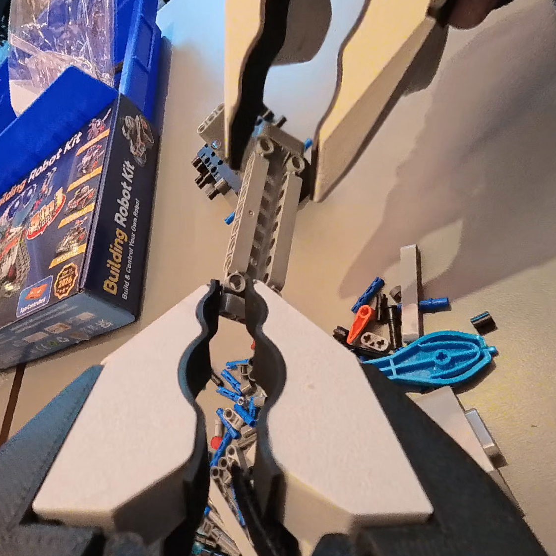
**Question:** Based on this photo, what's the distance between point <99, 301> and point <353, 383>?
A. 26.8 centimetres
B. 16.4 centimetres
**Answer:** A

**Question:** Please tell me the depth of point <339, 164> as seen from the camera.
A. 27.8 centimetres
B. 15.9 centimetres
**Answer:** B

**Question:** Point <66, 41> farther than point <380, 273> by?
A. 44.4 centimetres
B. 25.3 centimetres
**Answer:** B

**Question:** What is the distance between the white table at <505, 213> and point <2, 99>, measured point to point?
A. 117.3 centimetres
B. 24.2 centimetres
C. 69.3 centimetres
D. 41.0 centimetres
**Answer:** C

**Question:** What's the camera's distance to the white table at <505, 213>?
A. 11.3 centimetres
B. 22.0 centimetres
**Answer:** B

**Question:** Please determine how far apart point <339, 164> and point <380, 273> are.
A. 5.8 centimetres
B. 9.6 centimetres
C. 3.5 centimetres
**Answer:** B

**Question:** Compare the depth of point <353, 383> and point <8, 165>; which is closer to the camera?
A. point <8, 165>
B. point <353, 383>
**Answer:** B

